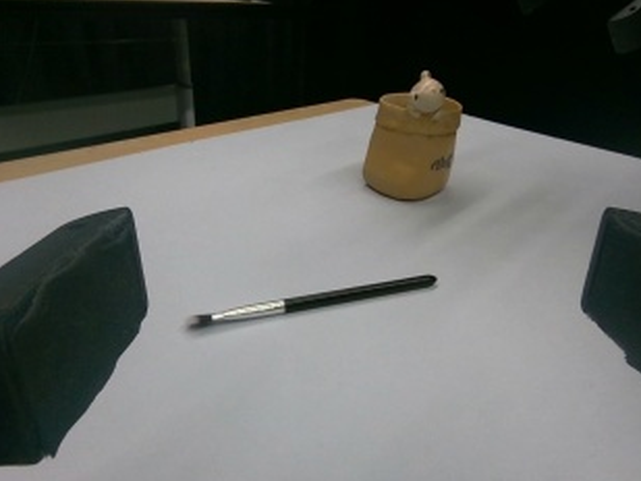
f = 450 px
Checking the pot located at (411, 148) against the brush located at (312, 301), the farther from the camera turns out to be the pot.
